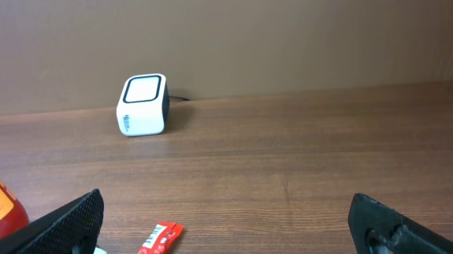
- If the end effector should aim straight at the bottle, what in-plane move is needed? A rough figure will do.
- left: 0.24 meters / down: 0.14 meters
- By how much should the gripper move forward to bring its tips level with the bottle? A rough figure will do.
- 0.13 meters
